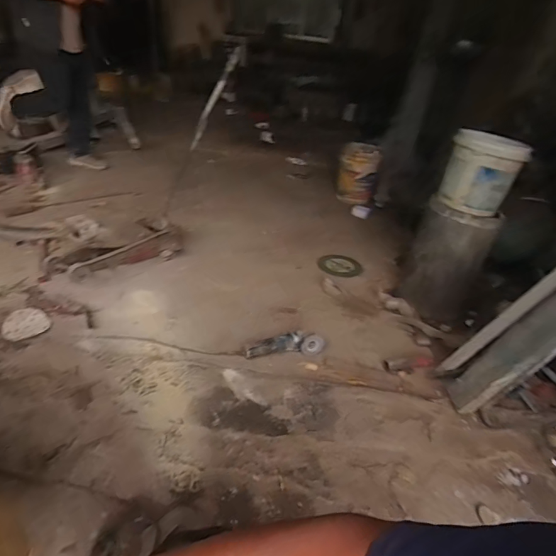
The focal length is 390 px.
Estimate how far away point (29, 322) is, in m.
1.41
